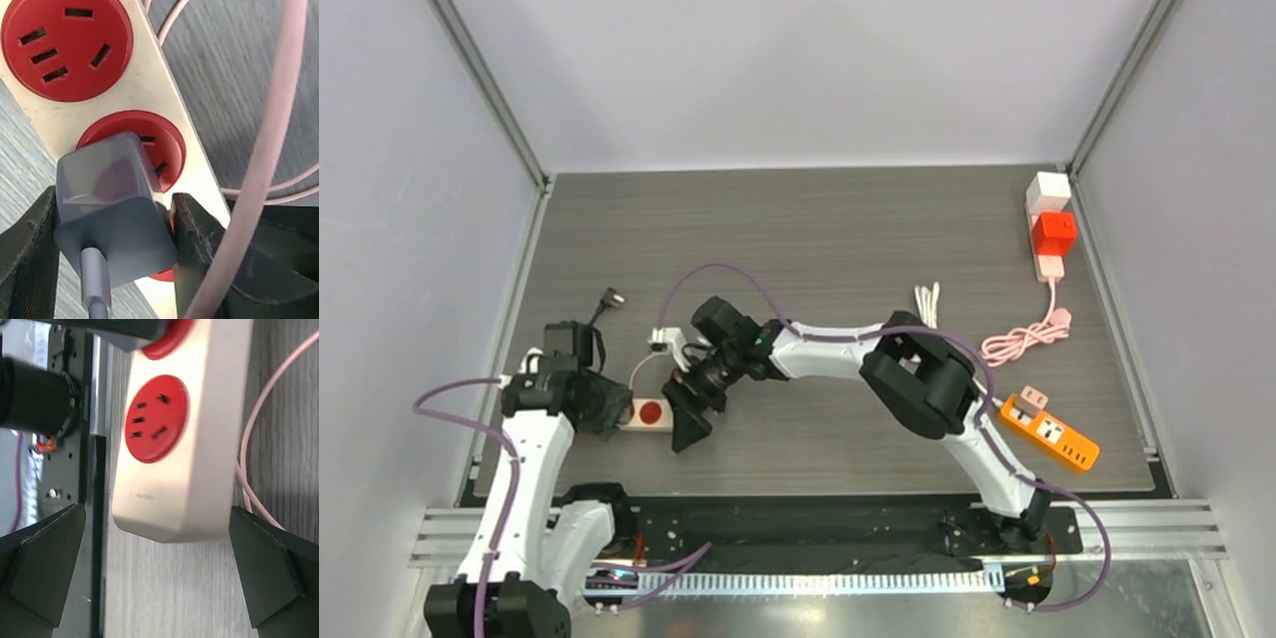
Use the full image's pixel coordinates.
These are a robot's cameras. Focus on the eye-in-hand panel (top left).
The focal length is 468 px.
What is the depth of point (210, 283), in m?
0.08
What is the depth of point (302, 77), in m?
0.24
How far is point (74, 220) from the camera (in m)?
0.12
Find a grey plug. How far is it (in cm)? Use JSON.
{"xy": [107, 192], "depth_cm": 12.5}
